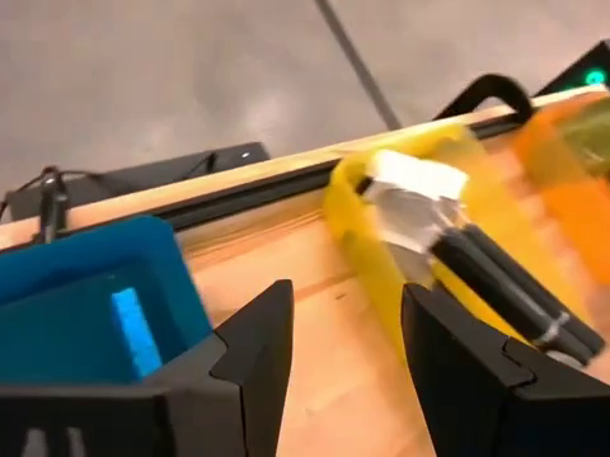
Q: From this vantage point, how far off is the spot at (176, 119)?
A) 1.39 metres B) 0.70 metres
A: A) 1.39 metres
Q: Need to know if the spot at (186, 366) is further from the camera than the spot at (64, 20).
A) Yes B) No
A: B) No
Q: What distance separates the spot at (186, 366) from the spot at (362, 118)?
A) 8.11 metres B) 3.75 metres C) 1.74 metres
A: C) 1.74 metres
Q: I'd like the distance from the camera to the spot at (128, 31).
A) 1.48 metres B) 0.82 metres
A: A) 1.48 metres
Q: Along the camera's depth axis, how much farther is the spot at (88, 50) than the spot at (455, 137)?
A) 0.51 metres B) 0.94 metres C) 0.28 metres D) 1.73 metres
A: B) 0.94 metres
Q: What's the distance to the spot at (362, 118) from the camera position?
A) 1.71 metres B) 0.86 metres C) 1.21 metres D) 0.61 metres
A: A) 1.71 metres
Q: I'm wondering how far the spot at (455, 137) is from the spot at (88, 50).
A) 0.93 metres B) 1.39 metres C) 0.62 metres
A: B) 1.39 metres
